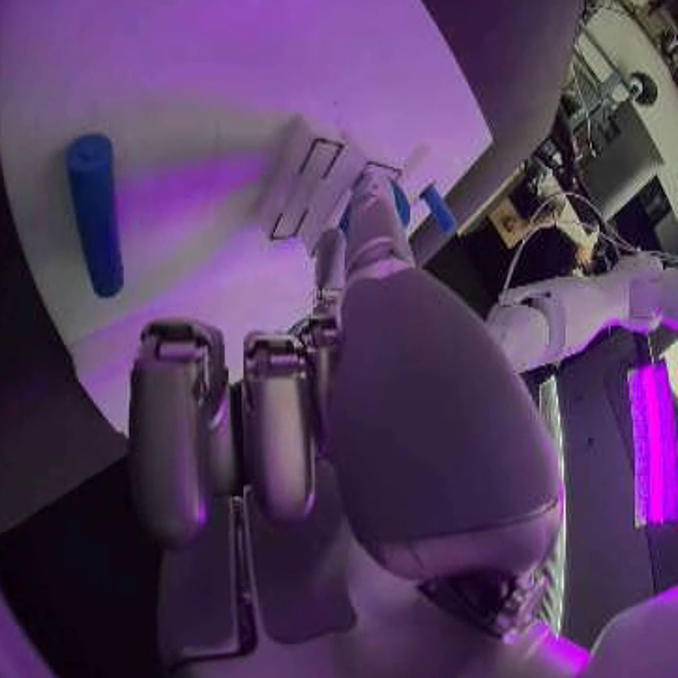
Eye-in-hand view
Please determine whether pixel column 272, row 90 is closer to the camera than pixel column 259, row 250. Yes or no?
Yes.
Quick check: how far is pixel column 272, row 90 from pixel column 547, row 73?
Roughly 341 millimeters.
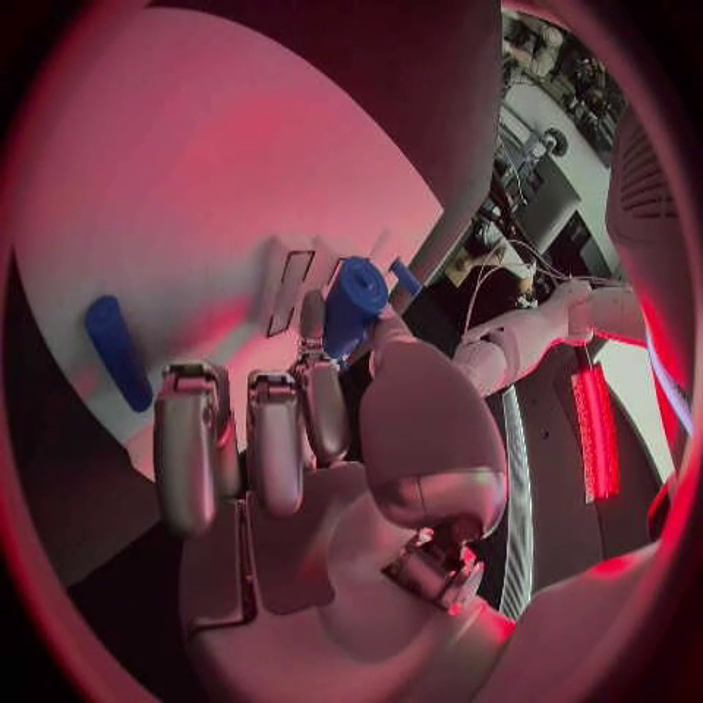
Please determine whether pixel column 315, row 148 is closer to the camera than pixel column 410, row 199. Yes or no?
Yes.
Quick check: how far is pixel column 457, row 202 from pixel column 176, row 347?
Roughly 423 millimeters.
